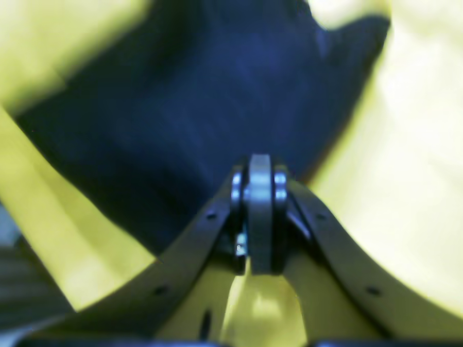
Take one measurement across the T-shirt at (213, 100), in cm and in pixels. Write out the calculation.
Physical size ≈ 26.8 cm
Opposite edges: (91, 200), (314, 20)
Size in the image = √((314 − 91)² + (200 − 20)²) = 287 px
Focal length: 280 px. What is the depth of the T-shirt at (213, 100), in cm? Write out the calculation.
Depth = focal length × physical size ÷ size in the image = 280 × 26.8 ÷ 287 = 26.1 cm
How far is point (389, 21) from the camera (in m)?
0.285
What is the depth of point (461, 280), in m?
0.230
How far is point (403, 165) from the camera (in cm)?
25.3
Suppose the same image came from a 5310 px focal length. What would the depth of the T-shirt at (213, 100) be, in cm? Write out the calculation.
Depth = focal length × physical size ÷ size in the image = 5310 × 26.8 ÷ 287 = 495.8 cm
